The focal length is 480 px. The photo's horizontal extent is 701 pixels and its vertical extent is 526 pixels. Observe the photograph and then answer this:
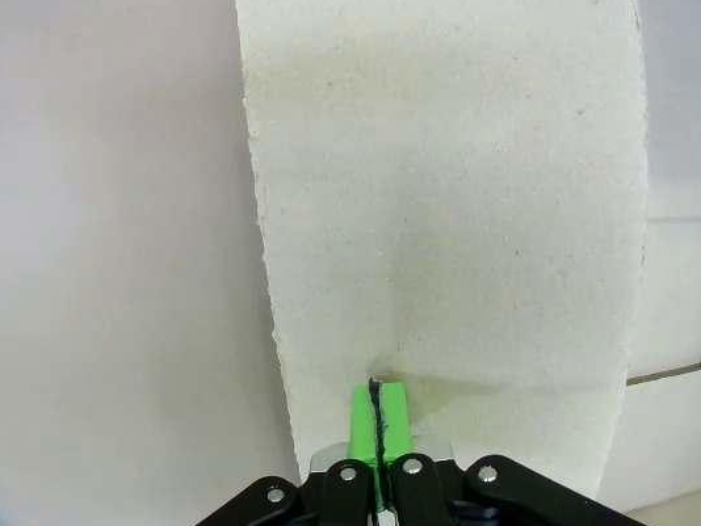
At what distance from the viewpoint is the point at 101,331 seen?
255 mm

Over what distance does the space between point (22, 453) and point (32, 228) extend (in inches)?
7.94

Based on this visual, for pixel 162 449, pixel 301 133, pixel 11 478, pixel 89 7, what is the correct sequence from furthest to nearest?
pixel 11 478
pixel 162 449
pixel 89 7
pixel 301 133

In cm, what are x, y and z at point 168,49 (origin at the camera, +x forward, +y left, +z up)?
(20.5, 8.8, 10.5)

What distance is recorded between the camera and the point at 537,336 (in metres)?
0.135

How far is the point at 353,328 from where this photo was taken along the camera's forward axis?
0.464 feet

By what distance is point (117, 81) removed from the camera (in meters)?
0.211

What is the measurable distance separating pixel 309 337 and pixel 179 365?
0.147 meters

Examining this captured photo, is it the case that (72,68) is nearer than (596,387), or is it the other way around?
(596,387)

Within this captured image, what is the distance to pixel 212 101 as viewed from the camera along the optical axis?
21.2 cm

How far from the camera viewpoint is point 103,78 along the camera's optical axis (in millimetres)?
211

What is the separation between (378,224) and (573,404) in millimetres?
87

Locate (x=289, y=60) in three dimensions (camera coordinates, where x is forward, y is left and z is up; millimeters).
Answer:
(121, 16, 55)

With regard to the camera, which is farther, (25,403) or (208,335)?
(25,403)

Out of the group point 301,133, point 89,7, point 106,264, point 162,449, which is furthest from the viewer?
point 162,449

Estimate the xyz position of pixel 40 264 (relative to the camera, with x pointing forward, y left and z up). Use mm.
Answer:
(245, 187, 0)

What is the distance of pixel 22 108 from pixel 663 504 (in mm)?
509

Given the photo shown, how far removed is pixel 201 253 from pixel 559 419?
18.3 cm

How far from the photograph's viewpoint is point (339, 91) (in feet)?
0.403

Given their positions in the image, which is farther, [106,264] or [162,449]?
[162,449]

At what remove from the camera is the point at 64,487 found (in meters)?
0.306

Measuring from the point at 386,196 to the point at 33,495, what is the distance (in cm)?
41.0

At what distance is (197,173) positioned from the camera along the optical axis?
223 mm
